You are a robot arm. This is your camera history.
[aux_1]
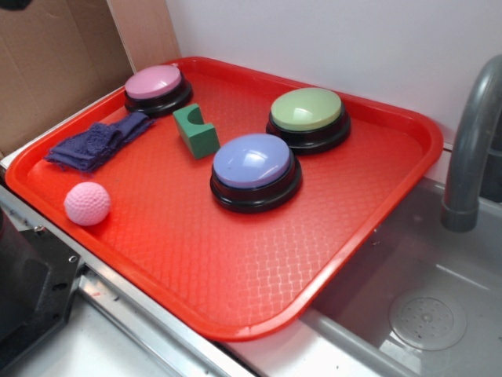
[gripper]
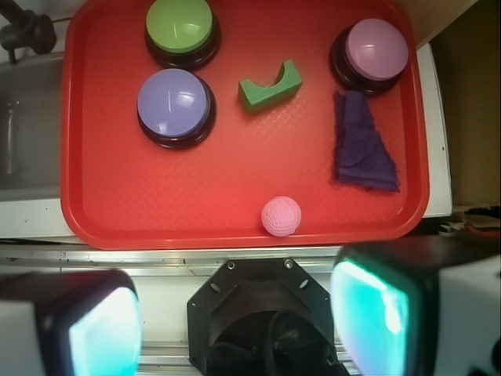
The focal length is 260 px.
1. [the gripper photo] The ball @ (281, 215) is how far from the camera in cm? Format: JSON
{"value_cm": 25.6}
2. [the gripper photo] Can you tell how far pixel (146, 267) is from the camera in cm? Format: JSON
{"value_cm": 28.3}
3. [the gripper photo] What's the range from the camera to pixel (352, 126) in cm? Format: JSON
{"value_cm": 27.9}
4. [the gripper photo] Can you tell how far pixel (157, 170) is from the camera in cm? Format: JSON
{"value_cm": 29.3}
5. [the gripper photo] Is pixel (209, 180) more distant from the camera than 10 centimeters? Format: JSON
{"value": true}
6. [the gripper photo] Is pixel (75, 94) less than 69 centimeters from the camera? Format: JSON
{"value": true}
